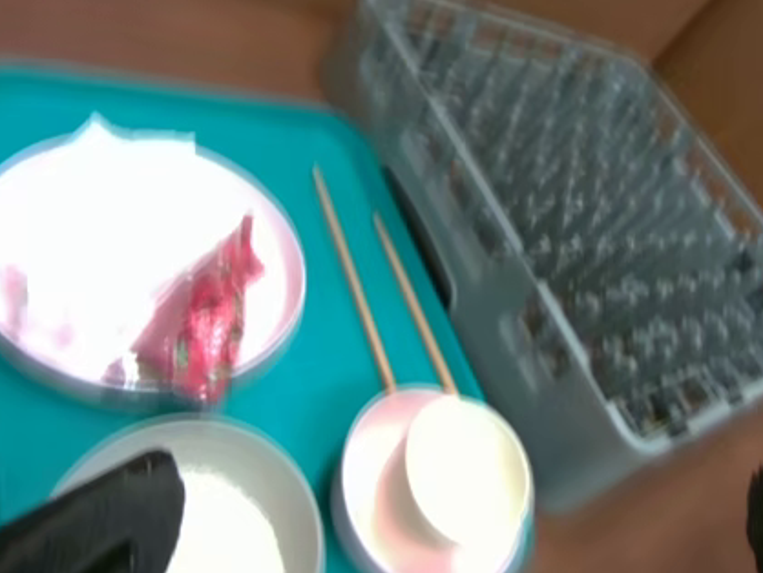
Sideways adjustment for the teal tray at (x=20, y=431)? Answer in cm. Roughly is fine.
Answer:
left 22
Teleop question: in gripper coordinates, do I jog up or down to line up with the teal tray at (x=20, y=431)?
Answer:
down
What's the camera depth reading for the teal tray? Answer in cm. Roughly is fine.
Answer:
29
